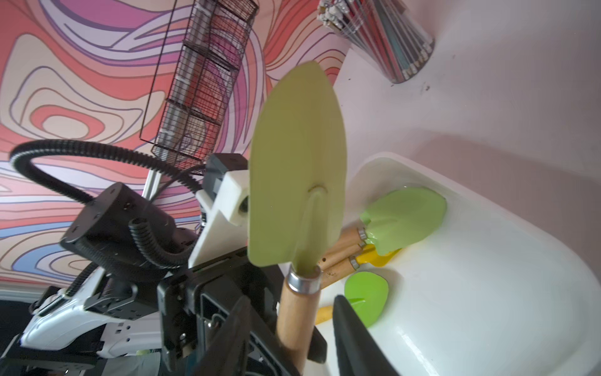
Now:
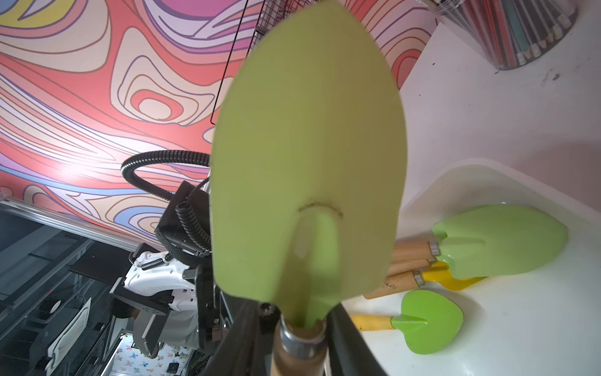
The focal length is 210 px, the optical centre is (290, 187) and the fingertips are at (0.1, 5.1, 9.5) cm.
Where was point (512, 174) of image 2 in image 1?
[406, 163]
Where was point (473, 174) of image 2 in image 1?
[382, 165]
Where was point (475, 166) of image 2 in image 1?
[382, 159]
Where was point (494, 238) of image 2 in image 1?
[402, 216]
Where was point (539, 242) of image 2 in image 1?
[430, 213]
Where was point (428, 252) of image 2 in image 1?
[357, 237]
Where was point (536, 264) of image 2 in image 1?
[431, 230]
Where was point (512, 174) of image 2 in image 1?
[407, 162]
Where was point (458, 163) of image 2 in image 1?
[371, 157]
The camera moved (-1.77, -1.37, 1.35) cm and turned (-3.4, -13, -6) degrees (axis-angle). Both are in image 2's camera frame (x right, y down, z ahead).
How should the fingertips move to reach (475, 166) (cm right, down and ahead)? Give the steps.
Match in image 1: (382, 159)
Lens distortion: small
Corrected for the turn = (382, 159) rotated by (3.4, 13, 6) degrees = (451, 155)
Shift in x = 451 - 475 = -24 px
Pixels from centre = 451 - 290 = 161 px
Depth = (focal length * move right - pixels from centre * move ahead) / shift = (210 * (-1.77) - 161 * 1.35) / (-24) = (-371.7 - 217.35) / (-24) = -589.05 / (-24) = 24.5 cm
Right of the camera ~ 21.7 cm
Down from the camera ~ -2.3 cm
From the fingertips = (right, down, depth) - fingertips = (21.7, -2.3, 24.5) - (0.1, 5.1, 9.5) = (21.6, -7.4, 15.0) cm
Would the fingertips close on that exact spot? no
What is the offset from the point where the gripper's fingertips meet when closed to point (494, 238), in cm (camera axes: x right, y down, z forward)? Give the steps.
Match in image 1: (402, 216)
Lens distortion: small
Corrected for the turn = (402, 216) rotated by (3.4, 13, 6) degrees = (468, 223)
Shift in x = 468 - 494 = -26 px
Pixels from centre = 468 - 290 = 178 px
Depth = (focal length * move right - pixels from centre * move ahead) / shift = (210 * (-1.77) - 178 * 1.35) / (-26) = (-371.7 - 240.3) / (-26) = -612 / (-26) = 23.5 cm
Right of the camera ~ 22.9 cm
Down from the camera ~ 5.3 cm
From the fingertips = (right, down, depth) - fingertips = (22.9, 5.3, 23.5) - (0.1, 5.1, 9.5) = (22.8, 0.2, 14.0) cm
Would the fingertips close on that exact spot? no
